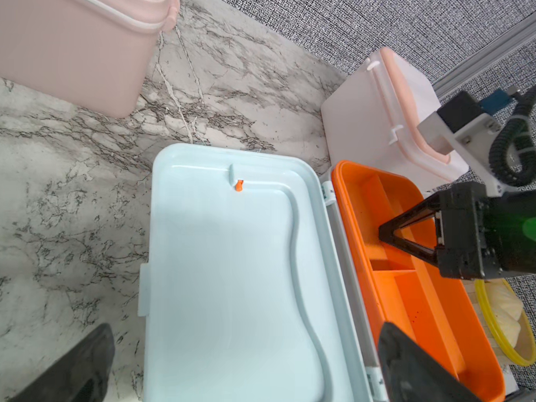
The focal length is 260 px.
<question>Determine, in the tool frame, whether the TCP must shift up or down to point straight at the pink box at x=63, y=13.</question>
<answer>up</answer>
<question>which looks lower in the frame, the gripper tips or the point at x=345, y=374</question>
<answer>the point at x=345, y=374</answer>
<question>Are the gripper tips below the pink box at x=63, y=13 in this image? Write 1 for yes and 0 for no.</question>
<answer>1</answer>
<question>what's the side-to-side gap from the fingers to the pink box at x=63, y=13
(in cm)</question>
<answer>left: 14</answer>
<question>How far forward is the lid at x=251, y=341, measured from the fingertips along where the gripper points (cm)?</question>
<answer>6</answer>
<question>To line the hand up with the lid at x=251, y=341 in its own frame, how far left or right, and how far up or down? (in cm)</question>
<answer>right: 1, then down: 8</answer>
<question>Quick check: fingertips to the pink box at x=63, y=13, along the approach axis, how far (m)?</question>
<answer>0.18</answer>
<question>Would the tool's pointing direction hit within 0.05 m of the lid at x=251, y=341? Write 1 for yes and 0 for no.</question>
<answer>0</answer>
